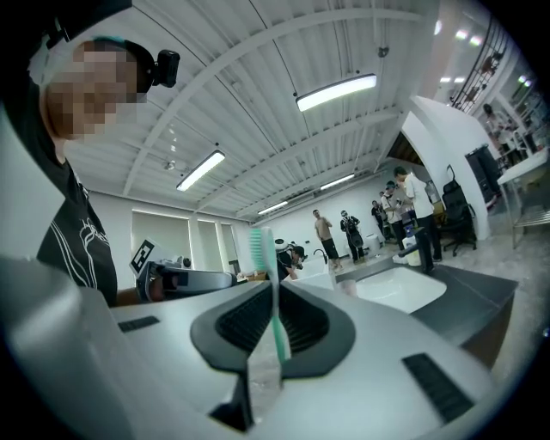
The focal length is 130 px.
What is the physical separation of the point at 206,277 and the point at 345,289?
0.486 m

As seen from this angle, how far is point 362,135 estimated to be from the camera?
2236 millimetres

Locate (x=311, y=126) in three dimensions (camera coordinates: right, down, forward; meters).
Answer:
(0.646, -1.658, 2.009)

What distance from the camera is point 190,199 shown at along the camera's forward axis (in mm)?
3036

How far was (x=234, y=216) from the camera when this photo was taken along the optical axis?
4518 mm

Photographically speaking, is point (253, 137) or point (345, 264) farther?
point (345, 264)

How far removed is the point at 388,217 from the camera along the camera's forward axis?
2.330 meters

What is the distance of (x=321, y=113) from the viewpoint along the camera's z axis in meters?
1.747

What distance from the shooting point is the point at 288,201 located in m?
4.425

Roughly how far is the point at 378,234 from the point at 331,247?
2.265m

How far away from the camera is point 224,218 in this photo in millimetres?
4430

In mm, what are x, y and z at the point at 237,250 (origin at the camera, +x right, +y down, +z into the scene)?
(-1357, 1135, 4469)

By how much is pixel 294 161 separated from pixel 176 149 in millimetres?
2400

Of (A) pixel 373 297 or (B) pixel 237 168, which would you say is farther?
(B) pixel 237 168

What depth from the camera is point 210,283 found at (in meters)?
0.138

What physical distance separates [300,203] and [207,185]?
2996mm

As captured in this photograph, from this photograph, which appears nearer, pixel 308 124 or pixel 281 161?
pixel 308 124

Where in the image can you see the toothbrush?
(275, 297)
